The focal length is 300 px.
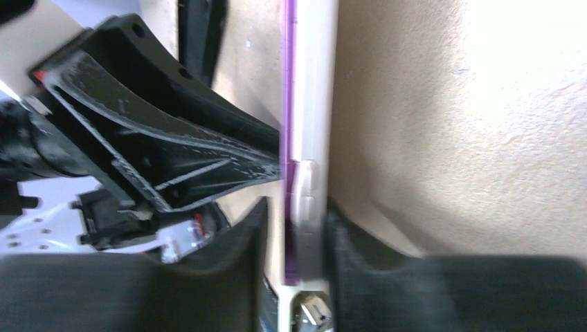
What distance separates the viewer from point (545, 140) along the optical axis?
86mm

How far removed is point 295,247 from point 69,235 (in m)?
0.381

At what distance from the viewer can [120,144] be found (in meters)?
0.154

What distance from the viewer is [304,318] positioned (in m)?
0.209

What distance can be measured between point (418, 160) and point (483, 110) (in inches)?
1.27

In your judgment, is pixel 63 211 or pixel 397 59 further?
pixel 63 211

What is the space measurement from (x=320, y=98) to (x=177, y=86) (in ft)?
0.339

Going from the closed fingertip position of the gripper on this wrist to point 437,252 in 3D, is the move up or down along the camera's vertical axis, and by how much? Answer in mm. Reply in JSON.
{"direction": "down", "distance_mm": 19}

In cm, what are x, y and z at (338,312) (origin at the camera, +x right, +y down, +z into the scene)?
(1.0, 3.7, 7.9)

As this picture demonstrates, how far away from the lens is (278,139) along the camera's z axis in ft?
0.630

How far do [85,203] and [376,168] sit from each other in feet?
1.284

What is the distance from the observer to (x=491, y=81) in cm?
9.4

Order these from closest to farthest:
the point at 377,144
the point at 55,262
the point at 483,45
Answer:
the point at 55,262 → the point at 483,45 → the point at 377,144

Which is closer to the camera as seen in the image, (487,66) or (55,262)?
(55,262)

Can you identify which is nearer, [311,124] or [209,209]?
[311,124]

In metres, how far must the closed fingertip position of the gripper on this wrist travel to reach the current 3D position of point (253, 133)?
0.062

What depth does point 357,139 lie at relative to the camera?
15.0 centimetres

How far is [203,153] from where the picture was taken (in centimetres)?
17.0

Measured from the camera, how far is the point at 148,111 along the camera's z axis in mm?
149

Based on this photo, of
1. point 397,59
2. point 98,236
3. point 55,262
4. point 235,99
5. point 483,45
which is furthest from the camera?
point 98,236

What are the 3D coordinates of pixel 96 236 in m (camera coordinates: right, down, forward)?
(-0.249, 0.080, 0.366)

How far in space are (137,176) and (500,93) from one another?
0.568ft

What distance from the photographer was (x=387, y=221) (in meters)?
0.148

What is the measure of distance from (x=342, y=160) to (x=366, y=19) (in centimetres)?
6.9

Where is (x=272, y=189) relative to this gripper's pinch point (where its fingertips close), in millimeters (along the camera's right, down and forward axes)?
(-20, 0, 99)

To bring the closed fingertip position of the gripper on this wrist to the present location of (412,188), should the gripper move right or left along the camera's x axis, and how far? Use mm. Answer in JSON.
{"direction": "right", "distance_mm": 51}

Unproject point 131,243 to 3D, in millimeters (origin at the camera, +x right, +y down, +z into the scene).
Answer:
(-221, 95, 392)
